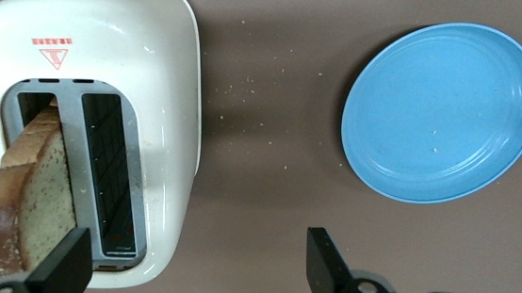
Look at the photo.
Prompt: If only the toaster can be moved, which way, right or left, should it go in the camera image to line up with the gripper?
[a] right [b] left
Response: a

Prompt: Someone sees this photo directly on a screen. Which half, left or right, should they look at to find the toaster?
[a] left [b] right
Response: a

Prompt: Does the right half of the photo contain less or more of the blue plate at [432, 116] than the left half?
[a] more [b] less
Response: a

